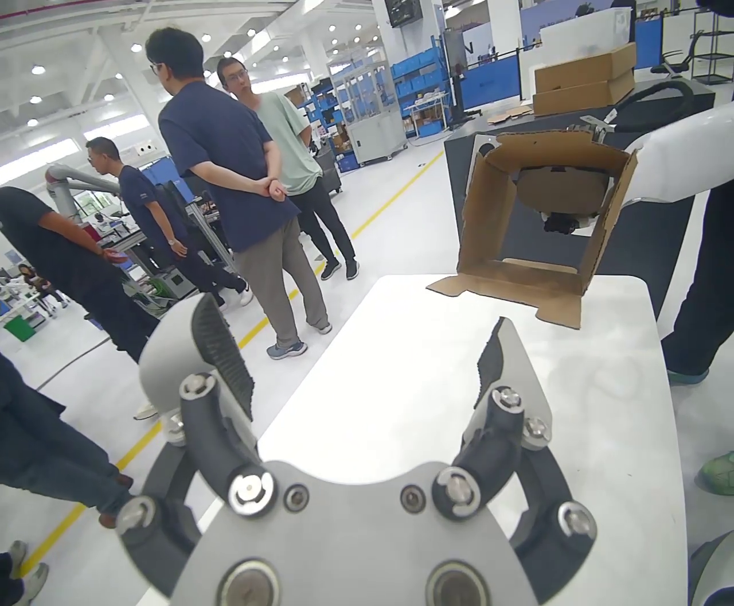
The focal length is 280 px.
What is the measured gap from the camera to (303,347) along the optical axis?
5.573ft

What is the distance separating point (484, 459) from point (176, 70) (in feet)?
5.062

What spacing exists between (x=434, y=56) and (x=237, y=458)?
6.482 metres

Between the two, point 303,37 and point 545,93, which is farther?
point 303,37

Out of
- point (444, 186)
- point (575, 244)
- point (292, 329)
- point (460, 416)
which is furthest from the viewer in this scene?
point (444, 186)

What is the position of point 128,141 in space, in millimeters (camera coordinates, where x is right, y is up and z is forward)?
(-4928, 3533, 5500)

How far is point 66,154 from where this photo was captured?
489.2cm

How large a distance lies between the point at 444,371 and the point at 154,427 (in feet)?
6.263

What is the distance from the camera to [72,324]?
4017 millimetres

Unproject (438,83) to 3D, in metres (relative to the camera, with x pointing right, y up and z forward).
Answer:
(1.485, 4.115, 4.868)

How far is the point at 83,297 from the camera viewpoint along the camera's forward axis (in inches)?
51.51

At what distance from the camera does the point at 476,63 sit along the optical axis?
5229 mm

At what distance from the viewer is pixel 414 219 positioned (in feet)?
8.852

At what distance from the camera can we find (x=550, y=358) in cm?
44.4

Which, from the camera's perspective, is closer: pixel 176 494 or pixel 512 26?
pixel 176 494

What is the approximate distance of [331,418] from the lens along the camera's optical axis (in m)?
0.504

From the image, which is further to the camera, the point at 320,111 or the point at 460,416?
the point at 320,111

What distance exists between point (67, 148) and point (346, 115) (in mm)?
5548

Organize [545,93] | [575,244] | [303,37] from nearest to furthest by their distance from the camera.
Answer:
[545,93], [575,244], [303,37]

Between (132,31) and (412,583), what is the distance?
725.2cm

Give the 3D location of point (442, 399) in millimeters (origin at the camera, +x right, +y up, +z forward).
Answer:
(142, -155, 458)

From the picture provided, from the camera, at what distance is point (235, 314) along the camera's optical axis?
2459 millimetres

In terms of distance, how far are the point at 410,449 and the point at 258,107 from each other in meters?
1.920
